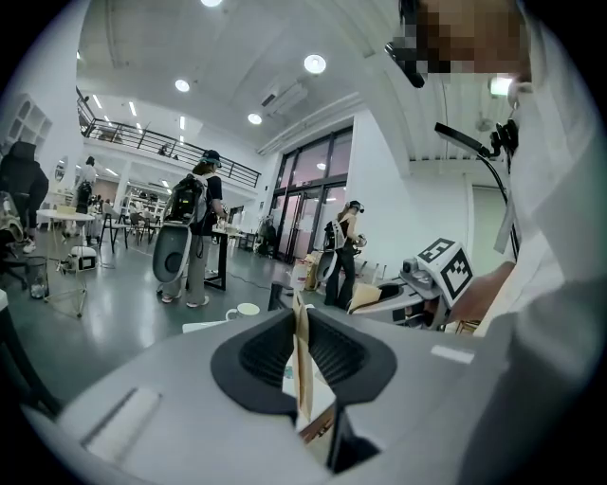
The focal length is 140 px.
Q1. How far into the scene is point (269, 158), counting from the camera, in meters? Digits only.
A1. 6.11

Q2. How far off is point (274, 115) from whoever took this picture, in meters? Digits only.
A2. 4.36

Q3. How much more remote from the camera is point (233, 199) than point (348, 145), in meters? Digits only.
A3. 2.86

Q4. Point (288, 242) is it farther from camera than point (395, 163)? (Y/N)
A4. Y.

Q5. So how far away from us is point (321, 148) in this picture, in meters? Digits only.
A5. 4.38

Q6. What distance is there between point (233, 199) and point (288, 242), in meters? Digits only.
A6. 3.95

Q7. How far off is point (395, 163) from point (321, 148), in meters? Digits only.
A7. 3.18

